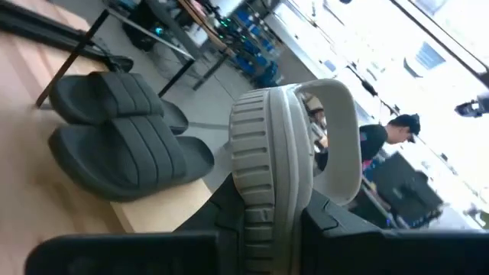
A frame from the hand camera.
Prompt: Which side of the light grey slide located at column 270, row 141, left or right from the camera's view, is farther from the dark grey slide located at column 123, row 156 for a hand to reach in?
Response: right

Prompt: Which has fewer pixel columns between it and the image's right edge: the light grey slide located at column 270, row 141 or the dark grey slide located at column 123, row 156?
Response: the light grey slide

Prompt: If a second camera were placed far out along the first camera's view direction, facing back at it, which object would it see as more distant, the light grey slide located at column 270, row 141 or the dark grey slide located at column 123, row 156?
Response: the light grey slide

